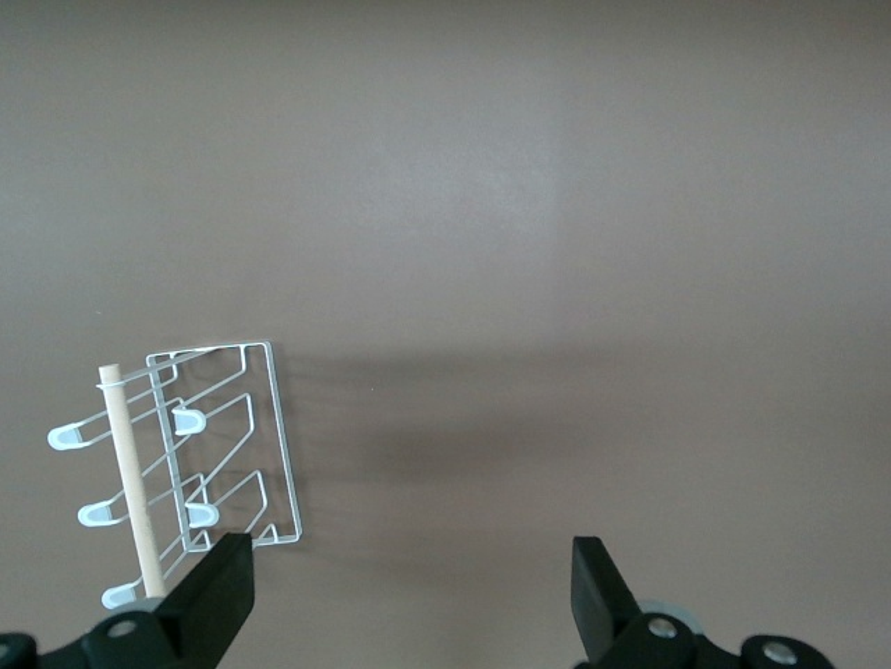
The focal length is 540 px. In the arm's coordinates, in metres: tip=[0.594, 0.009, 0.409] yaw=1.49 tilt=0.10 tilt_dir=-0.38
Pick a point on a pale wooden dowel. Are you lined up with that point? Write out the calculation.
Pale wooden dowel: at (109, 375)
Going straight down, the gripper lands at: (451, 328)
Offset right in the picture ≈ -0.255 m
Offset up in the picture ≈ -0.005 m
Picture right, in the arm's axes = (cos(yaw), sin(yaw)) = (cos(1.49), sin(1.49)) = (0.081, 0.997)
Picture up, in the arm's axes = (-sin(yaw), cos(yaw)) = (-0.997, 0.081)
Move = offset right · picture right + offset up · picture up = -0.255 · (0.081, 0.997) + (-0.005) · (-0.997, 0.081) = (-0.016, -0.255) m
New position = tip + move = (0.594, 0.009) + (-0.016, -0.255) = (0.578, -0.246) m
Length of the move = √((-0.016)² + (-0.255)²) = 0.256 m
Lined up (within 0.02 m)? 0.256 ≥ 0.02, so no
